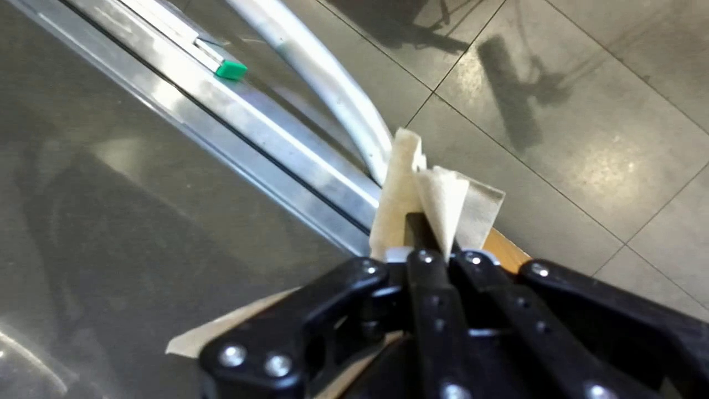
- the surface at [168, 206] depth (from camera): 17.6 cm.
- the surface at [465, 112] to the surface at [316, 379] depth separation: 91.6 cm.
- the surface at [498, 78] depth value: 98.3 cm.
- more distant of the surface at [328, 157] / the surface at [643, 138]: The surface at [643, 138].
